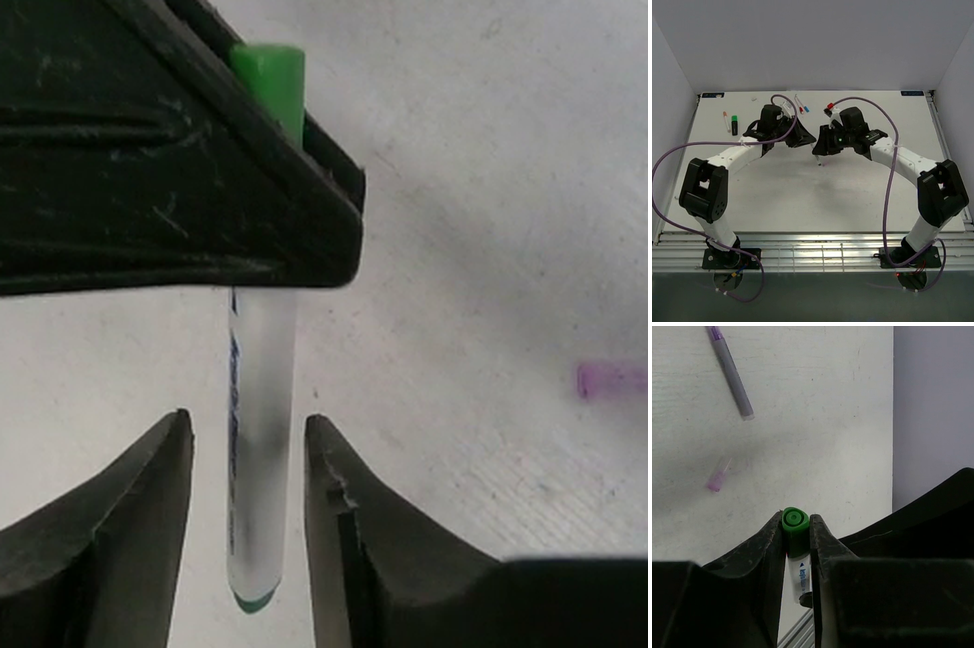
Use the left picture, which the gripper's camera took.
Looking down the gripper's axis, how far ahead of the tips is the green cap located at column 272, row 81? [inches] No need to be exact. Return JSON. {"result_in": 1}
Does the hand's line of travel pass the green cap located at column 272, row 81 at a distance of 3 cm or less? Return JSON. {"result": false}
